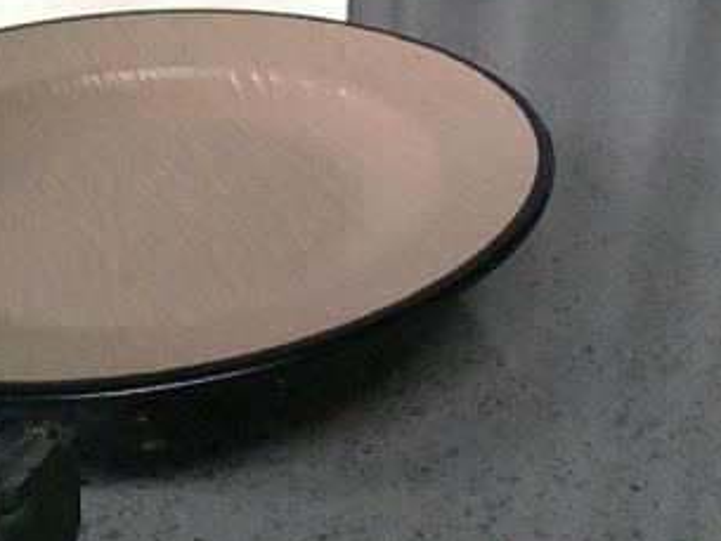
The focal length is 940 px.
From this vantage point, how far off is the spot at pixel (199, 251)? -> 10.6 in
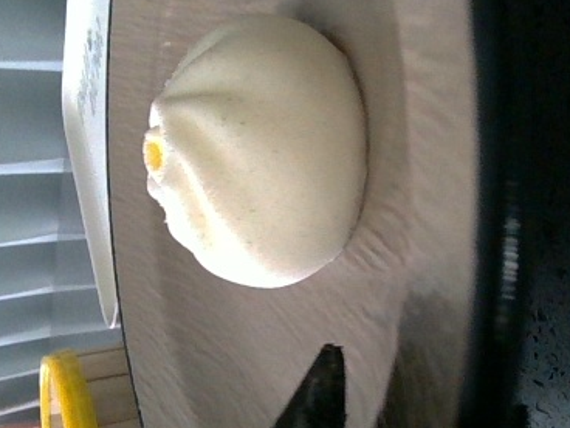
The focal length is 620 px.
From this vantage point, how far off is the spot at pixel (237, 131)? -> 4.5 in
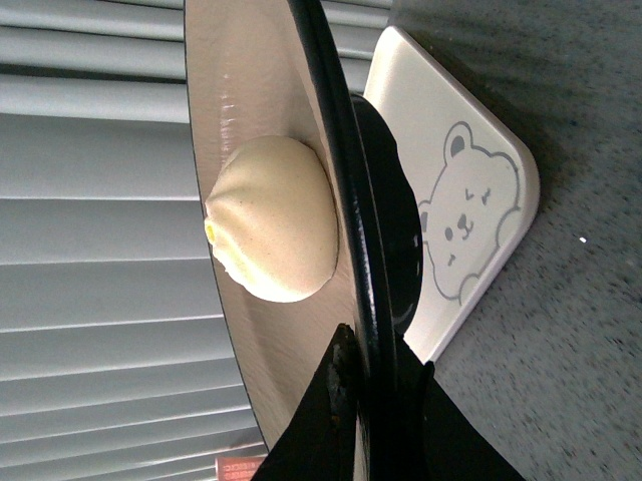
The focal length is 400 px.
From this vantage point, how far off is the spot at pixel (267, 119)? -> 7.0 in
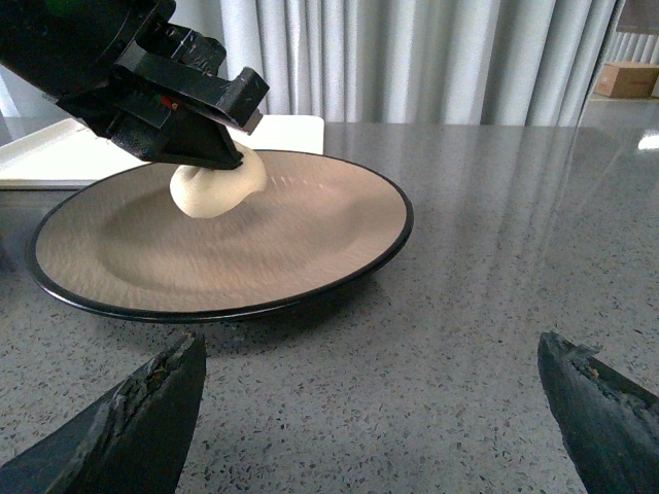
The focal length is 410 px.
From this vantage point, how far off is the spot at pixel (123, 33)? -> 6.8 in
